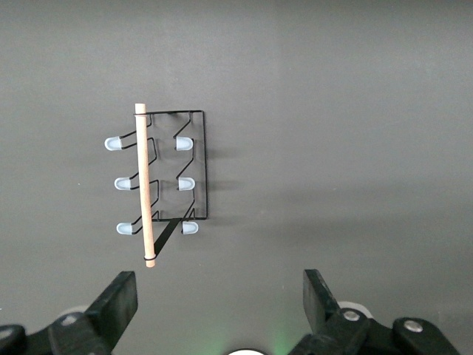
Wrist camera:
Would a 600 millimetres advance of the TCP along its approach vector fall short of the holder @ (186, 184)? nope
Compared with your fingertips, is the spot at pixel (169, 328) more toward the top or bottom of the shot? The spot at pixel (169, 328) is closer to the bottom edge than the fingertips.
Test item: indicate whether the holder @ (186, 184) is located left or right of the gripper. Going by the photo, left.
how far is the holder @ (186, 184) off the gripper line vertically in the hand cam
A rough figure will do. 32 millimetres up in the wrist view.
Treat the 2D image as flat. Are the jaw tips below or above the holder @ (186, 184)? In the 2D image, the jaw tips are below the holder @ (186, 184).
